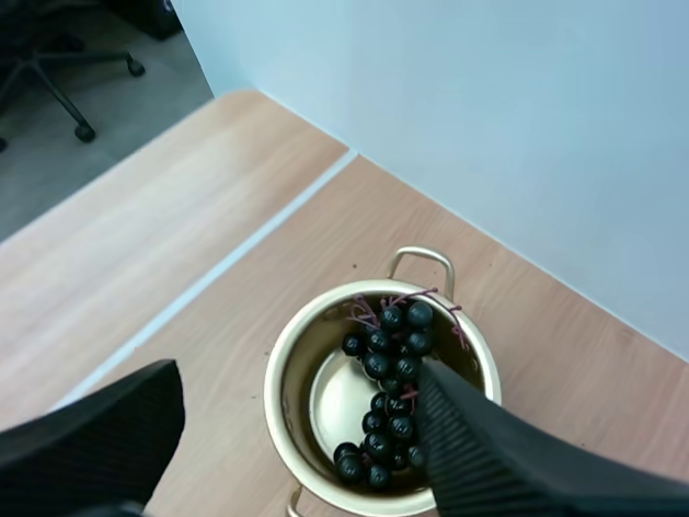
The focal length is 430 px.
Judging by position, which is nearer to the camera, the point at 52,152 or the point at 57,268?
the point at 57,268

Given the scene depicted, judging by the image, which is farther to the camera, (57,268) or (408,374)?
(57,268)

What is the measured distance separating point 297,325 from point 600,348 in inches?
10.37

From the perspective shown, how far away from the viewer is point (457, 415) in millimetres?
85

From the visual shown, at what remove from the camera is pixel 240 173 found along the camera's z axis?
50.7 centimetres

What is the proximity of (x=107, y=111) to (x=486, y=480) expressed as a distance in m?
1.94

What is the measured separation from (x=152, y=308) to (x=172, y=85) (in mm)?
1544

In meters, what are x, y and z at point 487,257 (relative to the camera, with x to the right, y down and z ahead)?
(0.142, 0.000, 0.419)

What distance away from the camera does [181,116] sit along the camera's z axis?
62.54 inches

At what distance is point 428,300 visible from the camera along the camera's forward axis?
0.32 m

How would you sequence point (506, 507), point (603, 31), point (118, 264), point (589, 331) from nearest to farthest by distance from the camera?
point (506, 507), point (603, 31), point (589, 331), point (118, 264)

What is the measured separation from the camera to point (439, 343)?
0.34m

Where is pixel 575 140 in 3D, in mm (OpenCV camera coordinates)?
(158, -80, 286)

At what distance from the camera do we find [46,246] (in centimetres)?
47.9

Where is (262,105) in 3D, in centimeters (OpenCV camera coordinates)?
(-10.9, -20.2, 56.4)

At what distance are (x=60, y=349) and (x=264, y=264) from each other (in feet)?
0.70

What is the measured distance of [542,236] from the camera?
1.234ft

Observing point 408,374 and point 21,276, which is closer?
point 408,374

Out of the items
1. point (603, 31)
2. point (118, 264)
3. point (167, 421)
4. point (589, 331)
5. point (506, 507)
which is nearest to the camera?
point (506, 507)

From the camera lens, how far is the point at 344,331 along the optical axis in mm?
362

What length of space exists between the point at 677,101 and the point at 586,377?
0.742ft

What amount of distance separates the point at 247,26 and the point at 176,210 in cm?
22.8

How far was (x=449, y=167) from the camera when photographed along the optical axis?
0.40m
